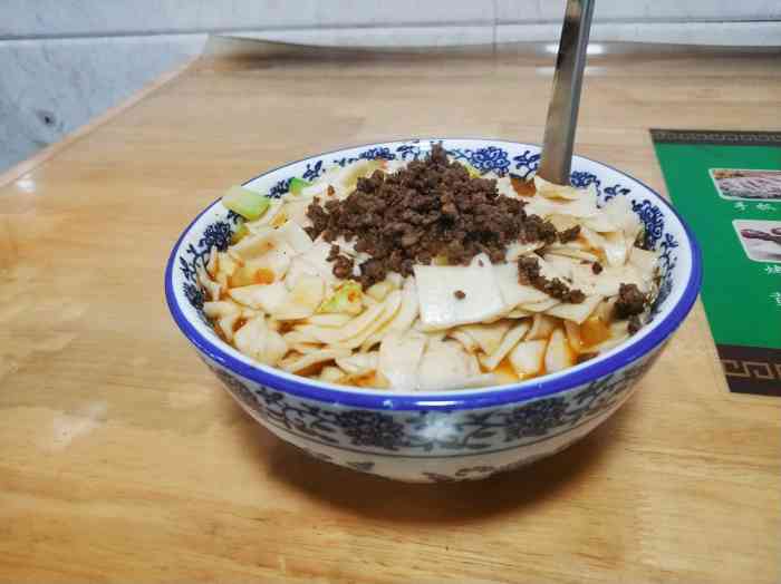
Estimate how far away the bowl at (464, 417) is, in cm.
27.3
